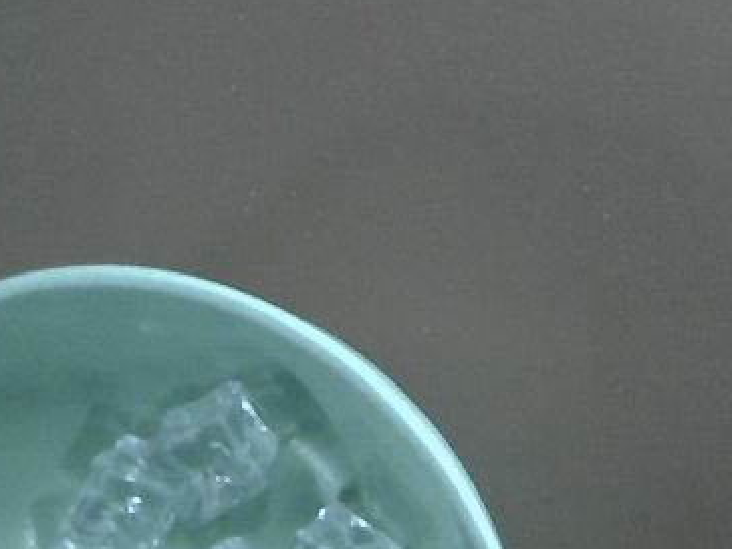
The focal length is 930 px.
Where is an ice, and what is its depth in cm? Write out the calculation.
Position in the image: (212, 441)
Opposite edges: (191, 402), (241, 501)
Apparent span = sqrt((241 - 191)^2 + (501 - 402)^2) = 111 px
True span ≈ 2.2 cm
Distance from the camera = focal length * true span / apparent span = 930 * 2.2 / 111 = 18.4 cm
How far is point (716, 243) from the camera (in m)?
0.183
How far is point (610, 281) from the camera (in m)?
0.186
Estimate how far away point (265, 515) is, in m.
0.189
